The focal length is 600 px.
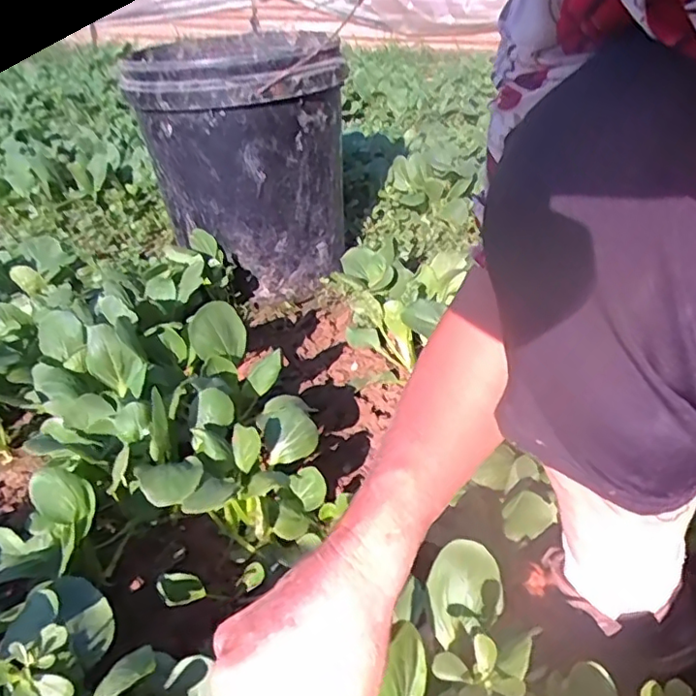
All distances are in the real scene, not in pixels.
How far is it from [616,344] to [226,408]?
1.464 feet

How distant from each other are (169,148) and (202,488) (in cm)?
61.6

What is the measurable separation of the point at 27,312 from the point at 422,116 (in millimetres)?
1640

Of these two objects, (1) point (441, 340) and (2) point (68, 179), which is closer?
(1) point (441, 340)

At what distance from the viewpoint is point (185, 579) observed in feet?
1.55

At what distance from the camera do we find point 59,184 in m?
1.30

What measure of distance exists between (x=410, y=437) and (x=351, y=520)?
0.05 m

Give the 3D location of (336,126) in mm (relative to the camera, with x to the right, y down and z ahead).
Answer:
(-18, -349, 949)

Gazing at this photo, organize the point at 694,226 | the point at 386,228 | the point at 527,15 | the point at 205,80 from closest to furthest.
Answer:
the point at 694,226 → the point at 527,15 → the point at 205,80 → the point at 386,228

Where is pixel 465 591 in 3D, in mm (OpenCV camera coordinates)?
(80, 166, 411)

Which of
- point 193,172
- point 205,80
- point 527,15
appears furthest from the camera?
point 193,172

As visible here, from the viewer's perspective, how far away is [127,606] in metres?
0.53

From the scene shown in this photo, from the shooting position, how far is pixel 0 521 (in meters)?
0.60

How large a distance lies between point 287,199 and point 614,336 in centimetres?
77.8

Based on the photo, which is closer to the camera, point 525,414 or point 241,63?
point 525,414

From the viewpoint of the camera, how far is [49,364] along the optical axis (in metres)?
0.64

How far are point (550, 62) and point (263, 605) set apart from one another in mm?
269

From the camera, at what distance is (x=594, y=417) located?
241 mm

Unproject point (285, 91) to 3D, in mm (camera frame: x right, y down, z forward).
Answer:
(-88, -360, 846)

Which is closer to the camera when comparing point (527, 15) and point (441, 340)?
point (527, 15)

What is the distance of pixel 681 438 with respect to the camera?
0.781ft

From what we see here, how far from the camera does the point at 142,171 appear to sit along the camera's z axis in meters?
1.45

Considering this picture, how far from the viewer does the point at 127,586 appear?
0.54 metres
